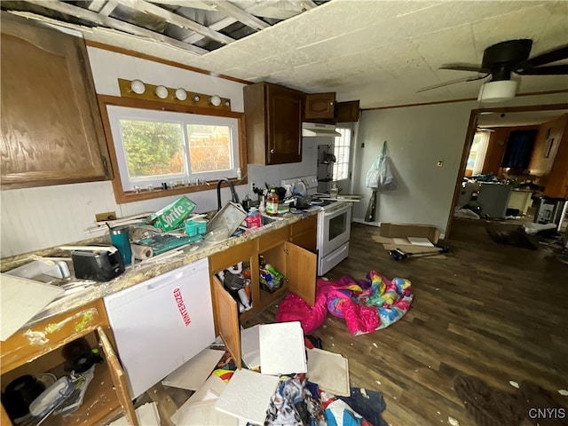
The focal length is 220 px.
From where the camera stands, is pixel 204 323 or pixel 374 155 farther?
pixel 374 155

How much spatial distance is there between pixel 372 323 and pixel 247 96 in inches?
97.1

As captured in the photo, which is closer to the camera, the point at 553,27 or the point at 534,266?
the point at 553,27

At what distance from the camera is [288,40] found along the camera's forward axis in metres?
1.39

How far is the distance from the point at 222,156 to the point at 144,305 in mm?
1510

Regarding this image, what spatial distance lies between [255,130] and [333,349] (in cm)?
212

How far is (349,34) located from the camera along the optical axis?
132cm

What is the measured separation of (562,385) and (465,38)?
2.38 meters

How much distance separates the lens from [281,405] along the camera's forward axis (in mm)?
1307

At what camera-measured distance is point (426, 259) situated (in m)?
3.20

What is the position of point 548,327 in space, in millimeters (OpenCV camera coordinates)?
(2340, 1019, 1976)

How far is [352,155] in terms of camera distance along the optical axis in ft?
14.7

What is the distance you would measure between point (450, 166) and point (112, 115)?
443 centimetres

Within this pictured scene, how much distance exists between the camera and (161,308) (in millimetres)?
1326

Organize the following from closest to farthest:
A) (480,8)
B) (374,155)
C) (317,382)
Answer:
1. (480,8)
2. (317,382)
3. (374,155)

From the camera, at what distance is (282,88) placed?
230 centimetres

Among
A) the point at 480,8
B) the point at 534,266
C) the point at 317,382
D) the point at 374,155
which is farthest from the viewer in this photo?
the point at 374,155

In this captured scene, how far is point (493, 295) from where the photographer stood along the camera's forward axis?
2.42 meters

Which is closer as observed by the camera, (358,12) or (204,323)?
(358,12)

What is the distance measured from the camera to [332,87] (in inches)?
101

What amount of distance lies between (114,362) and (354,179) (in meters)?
4.48

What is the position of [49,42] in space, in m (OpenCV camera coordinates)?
(-1.13, -0.82, 1.07)

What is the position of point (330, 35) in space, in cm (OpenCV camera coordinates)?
(28, -107, 134)
